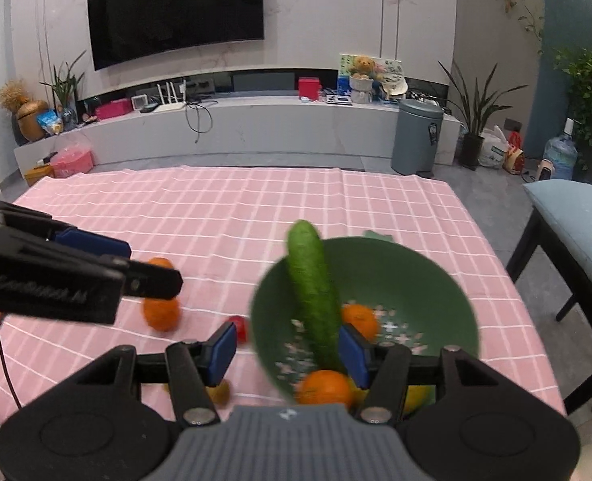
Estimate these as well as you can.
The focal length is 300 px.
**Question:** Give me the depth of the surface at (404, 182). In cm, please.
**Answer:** Depth: 59 cm.

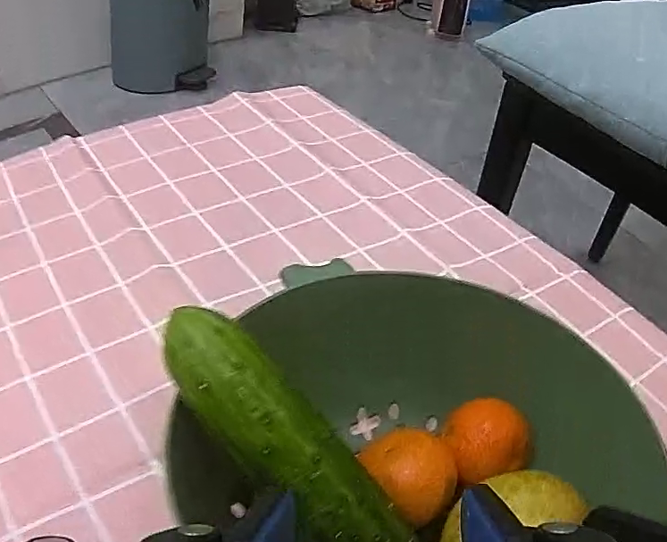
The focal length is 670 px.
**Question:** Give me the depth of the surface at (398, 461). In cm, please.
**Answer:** Depth: 27 cm.

